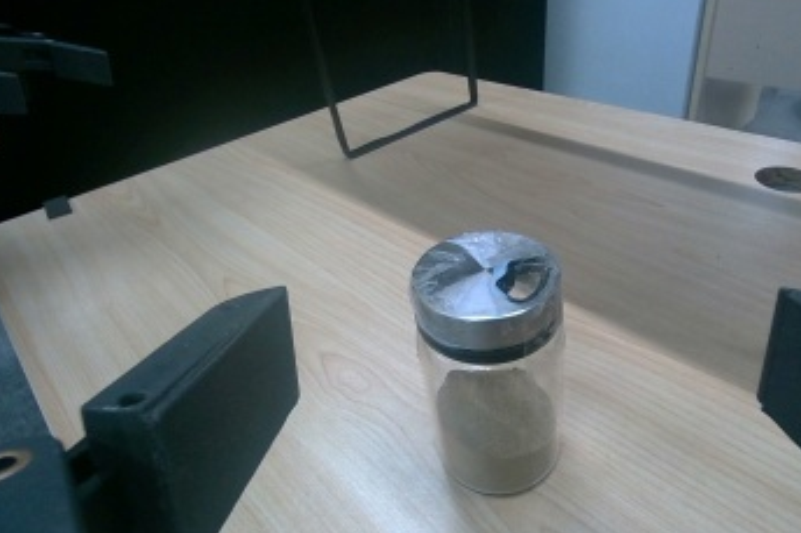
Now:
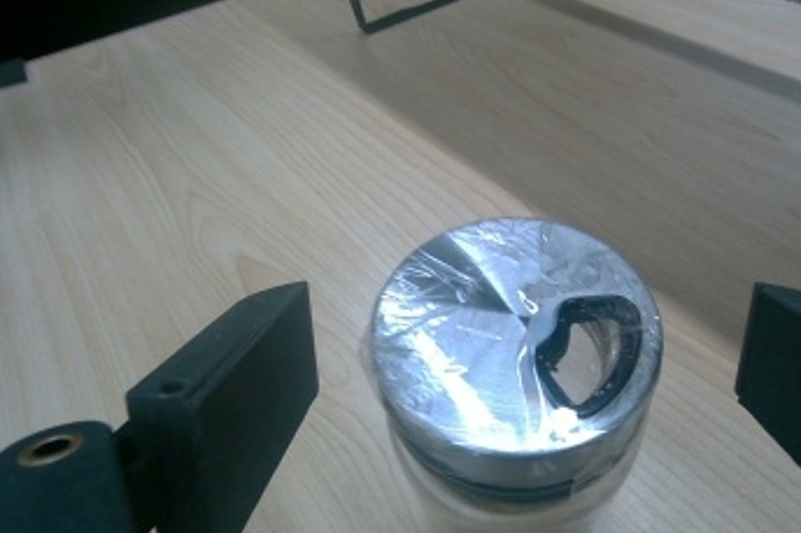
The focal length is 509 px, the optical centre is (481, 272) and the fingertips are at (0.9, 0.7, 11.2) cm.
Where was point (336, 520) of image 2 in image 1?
[375, 476]
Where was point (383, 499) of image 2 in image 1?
[407, 460]
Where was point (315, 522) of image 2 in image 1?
[359, 479]
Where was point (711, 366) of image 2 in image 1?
[629, 351]
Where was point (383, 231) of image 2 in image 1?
[382, 291]
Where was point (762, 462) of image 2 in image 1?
[666, 403]
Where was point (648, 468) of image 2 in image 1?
[589, 416]
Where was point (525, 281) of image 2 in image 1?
[489, 256]
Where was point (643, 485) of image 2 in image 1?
[587, 425]
